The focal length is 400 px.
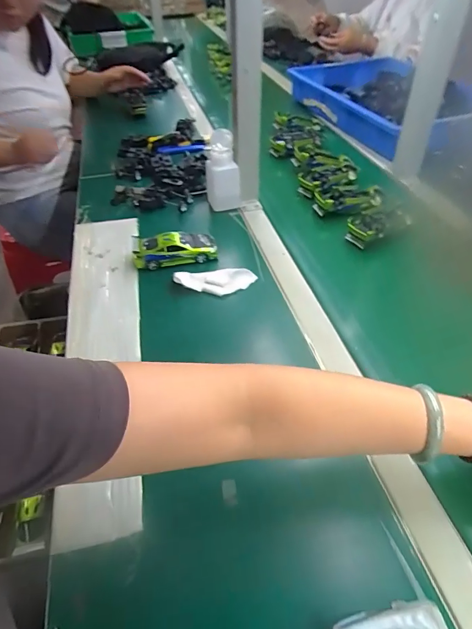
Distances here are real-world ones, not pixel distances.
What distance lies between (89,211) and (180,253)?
27.1 centimetres

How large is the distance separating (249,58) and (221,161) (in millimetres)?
160

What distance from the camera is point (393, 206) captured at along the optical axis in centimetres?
68.9

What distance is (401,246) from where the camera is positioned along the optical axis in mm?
716

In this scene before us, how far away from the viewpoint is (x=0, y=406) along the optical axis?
0.665 ft

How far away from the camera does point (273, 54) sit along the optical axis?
5.224 feet

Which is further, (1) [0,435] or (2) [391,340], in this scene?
(2) [391,340]

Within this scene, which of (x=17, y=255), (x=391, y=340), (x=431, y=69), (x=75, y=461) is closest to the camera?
(x=75, y=461)

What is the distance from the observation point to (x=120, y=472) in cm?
27.0

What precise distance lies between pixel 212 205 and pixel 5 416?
62.0cm

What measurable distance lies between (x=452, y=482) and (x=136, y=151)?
2.841 feet

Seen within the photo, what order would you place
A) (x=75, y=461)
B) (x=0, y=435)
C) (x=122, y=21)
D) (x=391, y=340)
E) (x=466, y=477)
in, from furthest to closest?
(x=122, y=21) > (x=391, y=340) > (x=466, y=477) > (x=75, y=461) > (x=0, y=435)

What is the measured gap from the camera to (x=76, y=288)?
599 mm

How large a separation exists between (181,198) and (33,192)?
0.580 metres

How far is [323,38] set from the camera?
1.320 metres

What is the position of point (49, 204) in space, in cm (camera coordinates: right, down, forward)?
(-52.9, -31.3, 112.2)

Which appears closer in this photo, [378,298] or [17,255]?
[378,298]

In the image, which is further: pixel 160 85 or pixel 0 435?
pixel 160 85

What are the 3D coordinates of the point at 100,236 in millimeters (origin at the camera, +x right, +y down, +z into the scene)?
(-233, -134, 678)

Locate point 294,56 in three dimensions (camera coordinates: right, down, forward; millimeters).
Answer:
(222, -977, 1494)

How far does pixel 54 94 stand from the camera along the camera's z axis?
112.4 centimetres

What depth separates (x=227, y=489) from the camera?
0.372 meters

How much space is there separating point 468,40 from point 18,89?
1.365 metres
